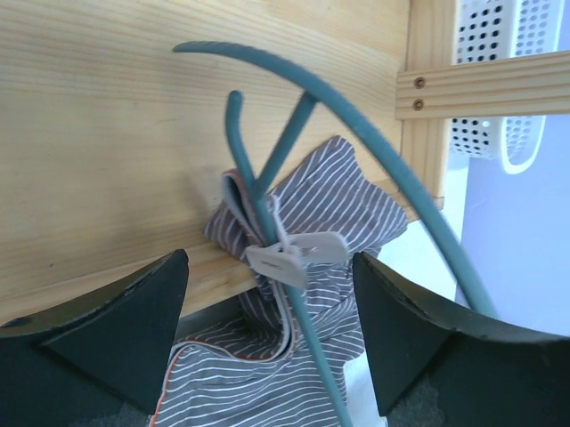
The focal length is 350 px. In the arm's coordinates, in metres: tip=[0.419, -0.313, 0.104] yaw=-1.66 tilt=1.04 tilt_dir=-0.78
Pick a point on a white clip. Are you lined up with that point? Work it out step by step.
White clip: pixel (280, 261)
Going straight down, the gripper lands at: (174, 231)
Offset right in the picture ≈ 0.007 m
Offset up in the picture ≈ -0.003 m
Picture right, in the arm's axes = (cos(yaw), sin(yaw)) = (cos(-1.66), sin(-1.66)) = (-0.089, -0.996)
Picture up, in the arm's axes = (-sin(yaw), cos(yaw)) = (0.996, -0.089)
Move = offset right × picture right + offset up × picture up = 0.007 × (-0.089, -0.996) + (-0.003) × (0.996, -0.089) = (-0.004, -0.007) m
Goal = tip + move = (0.419, -0.313) + (-0.004, -0.007) = (0.415, -0.320) m
Length of the move = √((-0.004)² + (-0.007)²) = 0.008 m
Lined up (within 0.02 m)? 0.008 < 0.02, so yes
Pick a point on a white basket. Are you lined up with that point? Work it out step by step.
White basket: pixel (497, 28)
Going straight down, the gripper lands at: (174, 231)
Offset right in the picture ≈ 0.333 m
Offset up in the picture ≈ 0.180 m
Picture right, in the arm's axes = (cos(yaw), sin(yaw)) = (cos(-1.66), sin(-1.66)) = (-0.089, -0.996)
Picture up, in the arm's axes = (-sin(yaw), cos(yaw)) = (0.996, -0.089)
Move = offset right × picture right + offset up × picture up = 0.333 × (-0.089, -0.996) + 0.180 × (0.996, -0.089) = (0.150, -0.348) m
Goal = tip + move = (0.419, -0.313) + (0.150, -0.348) = (0.569, -0.661) m
Length of the move = √(0.150² + (-0.348)²) = 0.379 m
Lined up (within 0.02 m)? 0.379 ≥ 0.02, so no
